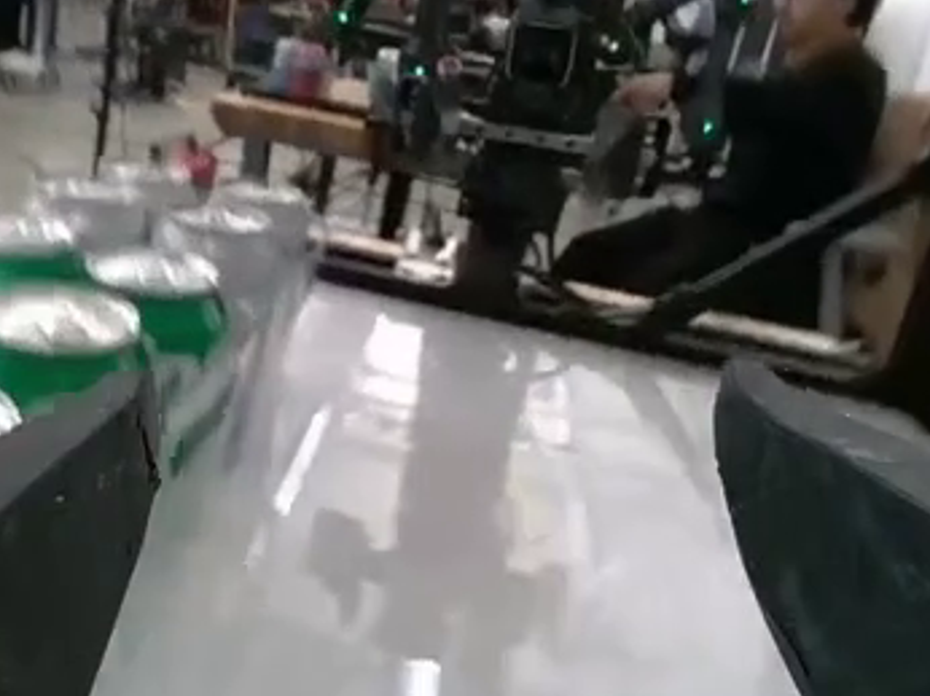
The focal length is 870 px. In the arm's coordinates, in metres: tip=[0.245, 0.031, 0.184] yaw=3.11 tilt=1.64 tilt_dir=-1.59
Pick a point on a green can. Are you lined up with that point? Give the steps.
Green can: pixel (52, 337)
Spot straight below the gripper: below the image
Error right in the image ≈ -0.098 m
Error up in the image ≈ 0.164 m
Image right, in the arm's axes = (cos(yaw), sin(yaw)) = (cos(3.11), sin(3.11)) = (-1.000, 0.032)
Image up, in the arm's axes = (-sin(yaw), cos(yaw)) = (-0.032, -1.000)
Move = error right × image right + error up × image up = -0.098 × (-1.000, 0.032) + 0.164 × (-0.032, -1.000) = (0.093, -0.167) m
Target = tip + move = (0.245, 0.031) + (0.093, -0.167) = (0.338, -0.136) m
Length of the move = √(0.093² + (-0.167)²) = 0.191 m
Lined up (within 0.02 m)? 0.191 ≥ 0.02, so no
